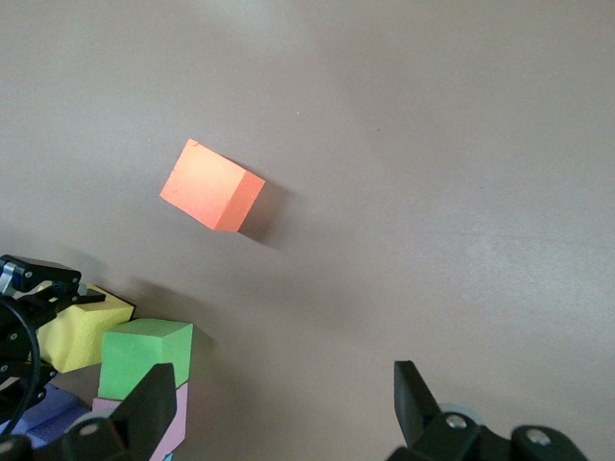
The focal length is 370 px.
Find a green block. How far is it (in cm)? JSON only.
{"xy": [141, 343], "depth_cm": 32.8}
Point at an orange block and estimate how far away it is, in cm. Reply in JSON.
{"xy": [208, 186], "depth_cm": 32.0}
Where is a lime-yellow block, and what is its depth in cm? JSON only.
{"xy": [71, 338], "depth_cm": 31.9}
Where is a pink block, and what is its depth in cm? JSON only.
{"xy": [174, 436], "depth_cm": 35.6}
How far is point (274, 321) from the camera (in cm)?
36.8
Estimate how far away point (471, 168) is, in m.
0.337
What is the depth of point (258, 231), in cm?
37.3
